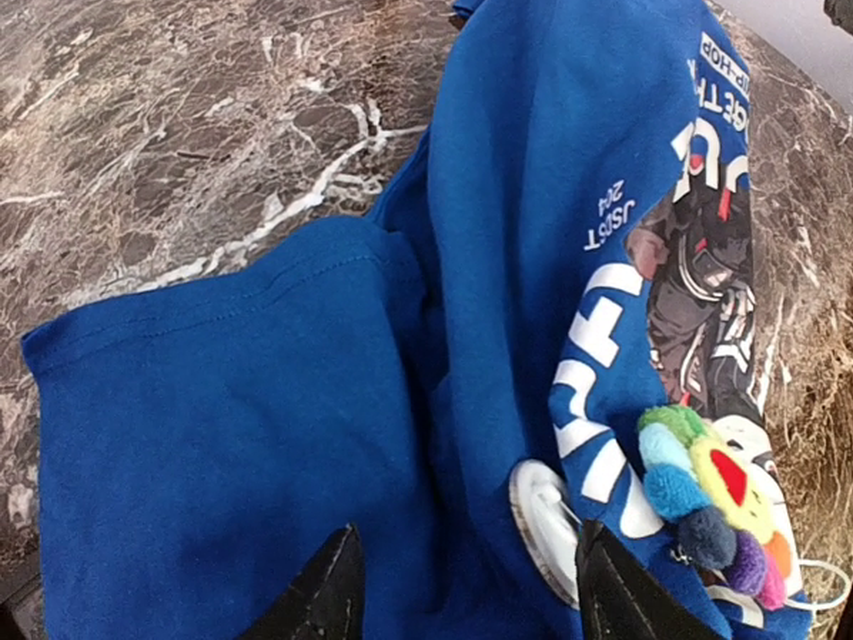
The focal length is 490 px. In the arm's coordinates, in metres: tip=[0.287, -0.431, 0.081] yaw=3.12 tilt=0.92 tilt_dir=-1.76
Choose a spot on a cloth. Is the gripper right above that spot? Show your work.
Cloth: at (363, 377)
Spot straight below the gripper: (433, 550)
Gap right in the picture: about -0.022 m
Gap up in the picture: about 0.050 m
Picture right, in the arm's axes = (cos(yaw), sin(yaw)) = (cos(3.12), sin(3.12)) = (-1.000, 0.022)
Picture up, in the arm's axes = (-sin(yaw), cos(yaw)) = (-0.022, -1.000)
Move = gap right * picture right + gap up * picture up = -0.022 * (-1.000, 0.022) + 0.050 * (-0.022, -1.000) = (0.021, -0.050) m
Goal = tip + move = (0.287, -0.431) + (0.021, -0.050) = (0.308, -0.481) m
Length of the move = sqrt(0.021^2 + (-0.050)^2) = 0.054 m
Lined up (within 0.02 m)? 0.054 >= 0.02, so no
